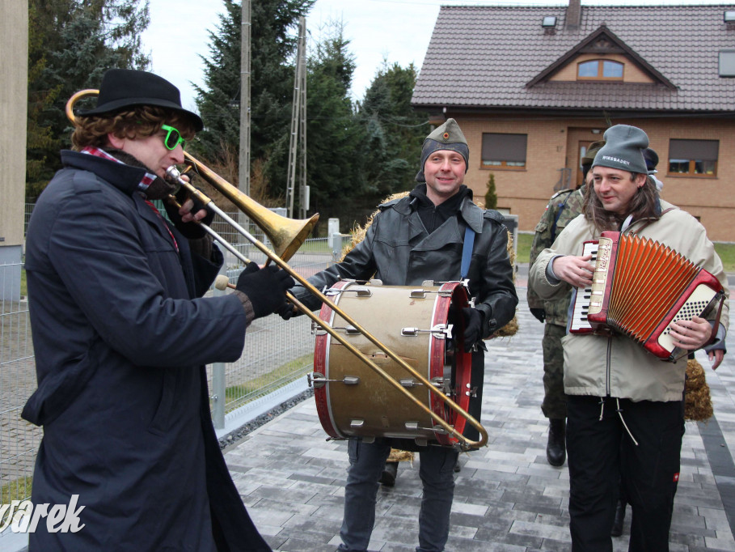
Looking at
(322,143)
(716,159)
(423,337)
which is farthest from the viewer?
(322,143)

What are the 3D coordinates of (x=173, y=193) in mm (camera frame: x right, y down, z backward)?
(-620, -262, -2372)

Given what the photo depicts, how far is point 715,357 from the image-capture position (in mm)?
3304

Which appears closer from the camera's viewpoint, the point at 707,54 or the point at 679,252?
the point at 679,252

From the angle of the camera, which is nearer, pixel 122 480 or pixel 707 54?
pixel 122 480

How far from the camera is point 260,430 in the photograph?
5.72 metres

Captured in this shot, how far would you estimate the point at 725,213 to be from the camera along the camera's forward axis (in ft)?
87.8

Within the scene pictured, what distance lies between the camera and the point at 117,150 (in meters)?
2.17

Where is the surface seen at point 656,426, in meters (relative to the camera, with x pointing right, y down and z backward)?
(1.22, 0.63, -3.12)

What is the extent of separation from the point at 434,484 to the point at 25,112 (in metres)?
10.0

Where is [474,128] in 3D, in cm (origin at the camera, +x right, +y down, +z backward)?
(413, -571, -2868)

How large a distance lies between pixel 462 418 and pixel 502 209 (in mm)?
26248

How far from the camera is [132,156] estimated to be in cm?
218

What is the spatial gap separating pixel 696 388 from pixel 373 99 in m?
39.7

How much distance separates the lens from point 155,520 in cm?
211

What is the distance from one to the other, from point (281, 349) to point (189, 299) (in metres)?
4.61

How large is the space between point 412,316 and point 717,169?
90.0 ft

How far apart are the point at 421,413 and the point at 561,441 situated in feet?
8.54

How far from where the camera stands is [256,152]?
34.4 m

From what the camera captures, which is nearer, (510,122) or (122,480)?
(122,480)

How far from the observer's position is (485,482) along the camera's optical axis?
4.79 meters

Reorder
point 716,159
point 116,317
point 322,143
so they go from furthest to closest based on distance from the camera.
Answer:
point 322,143 > point 716,159 > point 116,317

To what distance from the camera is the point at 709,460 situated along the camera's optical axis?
5.28m
